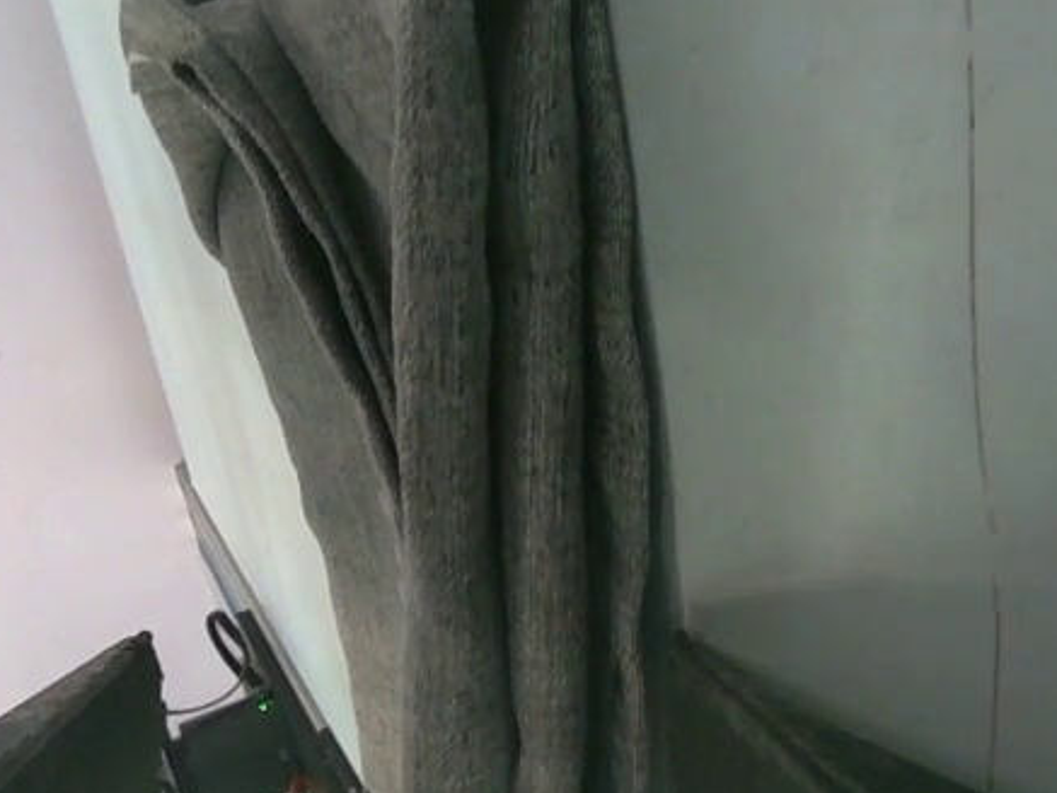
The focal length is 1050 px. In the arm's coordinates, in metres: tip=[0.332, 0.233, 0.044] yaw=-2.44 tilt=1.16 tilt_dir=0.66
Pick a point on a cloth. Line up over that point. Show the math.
Cloth: pixel (303, 37)
Spot straight below the gripper: (411, 652)
Gap right in the picture ≈ -0.091 m
Gap up in the picture ≈ 0.047 m
Picture right, in the arm's axes = (cos(yaw), sin(yaw)) = (cos(-2.44), sin(-2.44)) = (-0.764, -0.645)
Picture up, in the arm's axes = (-sin(yaw), cos(yaw)) = (0.645, -0.764)
Move = gap right × picture right + gap up × picture up = -0.091 × (-0.764, -0.645) + 0.047 × (0.645, -0.764) = (0.100, 0.023) m
Target = tip + move = (0.332, 0.233) + (0.100, 0.023) = (0.432, 0.256) m
Length of the move = √(0.100² + 0.023²) = 0.103 m
Lined up already (within 0.02 m)? 0.103 ≥ 0.02, so no
